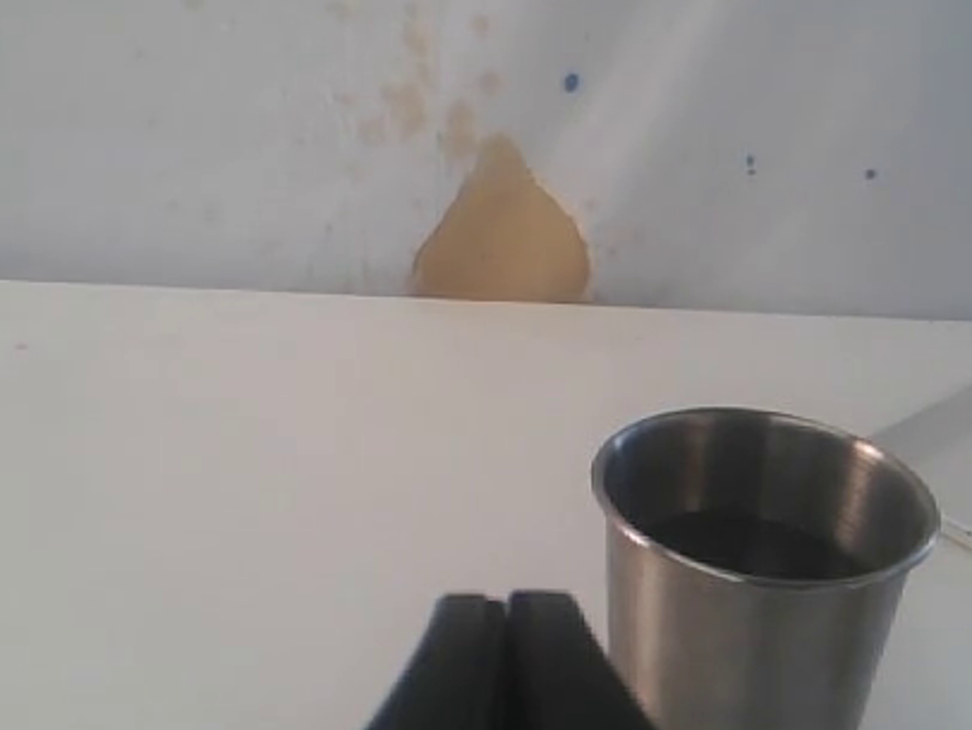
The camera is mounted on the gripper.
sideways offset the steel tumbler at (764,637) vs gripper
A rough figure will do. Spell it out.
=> right sixty-five millimetres
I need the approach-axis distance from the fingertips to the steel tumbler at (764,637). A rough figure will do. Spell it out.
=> one hundred thirty-nine millimetres
